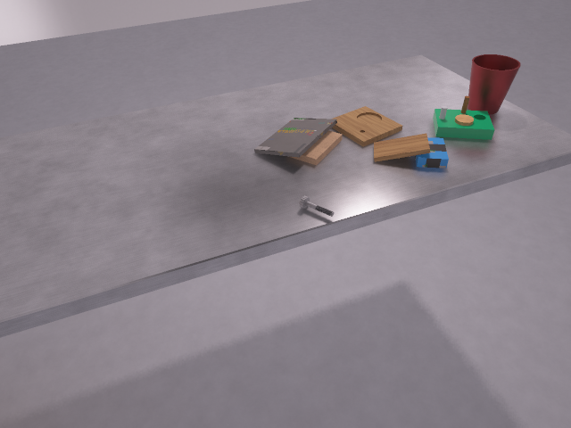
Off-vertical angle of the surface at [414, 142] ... 75°
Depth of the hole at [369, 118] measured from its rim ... 0.5 centimetres
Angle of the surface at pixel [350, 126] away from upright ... 90°
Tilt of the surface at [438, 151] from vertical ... 90°
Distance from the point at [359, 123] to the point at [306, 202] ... 27.3 centimetres
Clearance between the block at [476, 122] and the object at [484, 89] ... 2.3 centimetres
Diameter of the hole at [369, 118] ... 5.1 centimetres
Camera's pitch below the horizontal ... 40°
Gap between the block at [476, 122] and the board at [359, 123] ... 6.3 centimetres
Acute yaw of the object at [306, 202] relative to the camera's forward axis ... 51°
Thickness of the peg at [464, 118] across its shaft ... 3.3 centimetres
